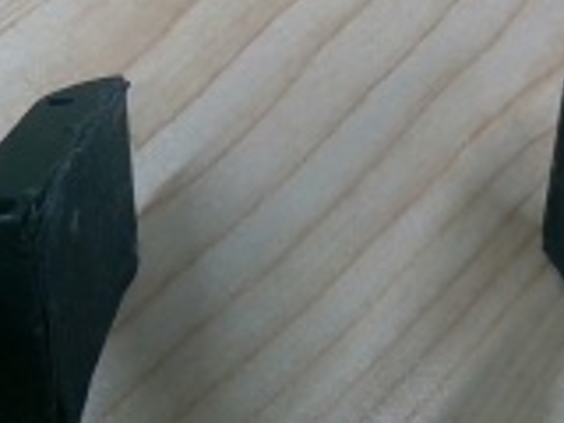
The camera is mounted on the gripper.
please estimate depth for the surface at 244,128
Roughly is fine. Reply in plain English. Close to 115 mm.
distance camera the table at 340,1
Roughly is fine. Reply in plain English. It's roughly 123 mm from the lens.
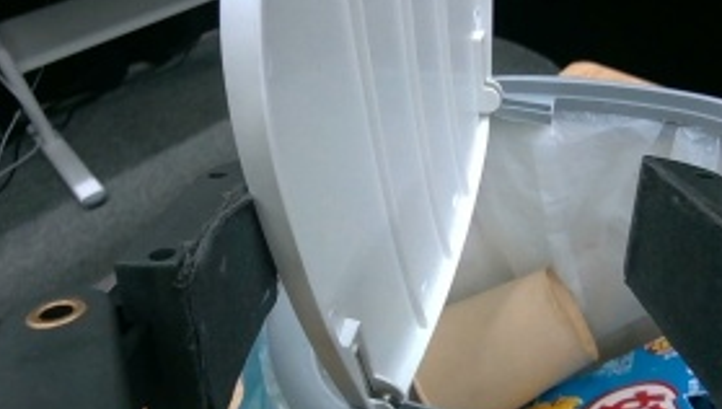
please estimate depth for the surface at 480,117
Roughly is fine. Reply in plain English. Close to 234 mm.
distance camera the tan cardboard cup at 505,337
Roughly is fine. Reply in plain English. It's roughly 273 mm from the lens.
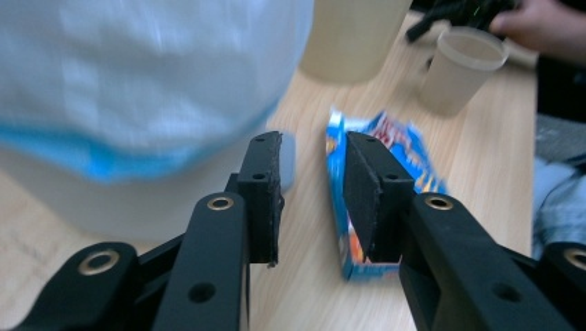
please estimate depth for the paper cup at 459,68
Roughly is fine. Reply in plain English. Close to 324 mm.
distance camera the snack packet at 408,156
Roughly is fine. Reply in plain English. It's roughly 272 mm from the lens.
